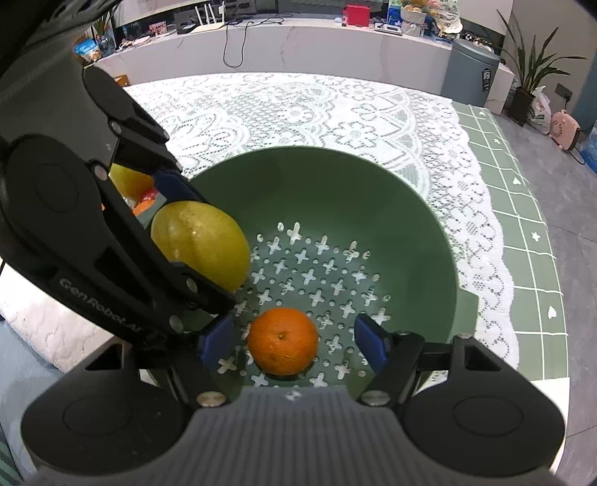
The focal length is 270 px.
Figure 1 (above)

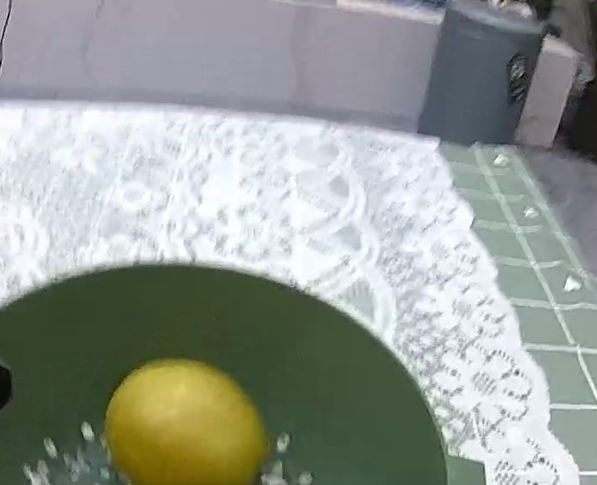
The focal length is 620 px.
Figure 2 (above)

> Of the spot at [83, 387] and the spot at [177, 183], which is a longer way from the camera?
The spot at [177, 183].
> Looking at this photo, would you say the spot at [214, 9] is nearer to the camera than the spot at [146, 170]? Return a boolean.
False
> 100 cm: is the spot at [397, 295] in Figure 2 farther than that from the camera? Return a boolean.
False
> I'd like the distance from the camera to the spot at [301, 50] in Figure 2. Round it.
158 cm.
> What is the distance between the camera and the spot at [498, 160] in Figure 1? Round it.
32 cm.
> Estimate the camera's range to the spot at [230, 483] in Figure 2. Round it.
24 cm.
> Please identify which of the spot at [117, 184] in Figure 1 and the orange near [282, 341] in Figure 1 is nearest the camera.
The orange near [282, 341] in Figure 1.
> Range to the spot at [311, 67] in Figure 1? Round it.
130 cm.
